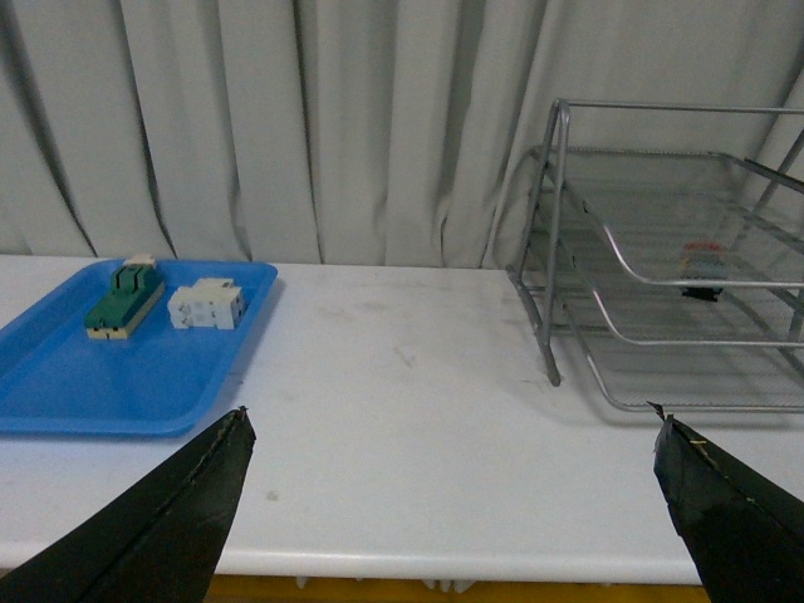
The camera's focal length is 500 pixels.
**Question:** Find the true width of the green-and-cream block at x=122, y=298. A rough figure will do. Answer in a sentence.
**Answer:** To fit around the green-and-cream block at x=122, y=298, the fingers should spread 53 millimeters.

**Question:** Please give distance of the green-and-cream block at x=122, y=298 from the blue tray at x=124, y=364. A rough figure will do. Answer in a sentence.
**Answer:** Taking depth into account, the green-and-cream block at x=122, y=298 and the blue tray at x=124, y=364 are 93 millimeters apart.

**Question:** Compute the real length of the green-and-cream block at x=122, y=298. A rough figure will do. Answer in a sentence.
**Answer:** End to end, the green-and-cream block at x=122, y=298 spans about 114 millimeters.

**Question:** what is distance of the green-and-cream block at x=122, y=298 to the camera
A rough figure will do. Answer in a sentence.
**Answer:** In camera coordinates, the green-and-cream block at x=122, y=298 has a depth of 581 millimeters.

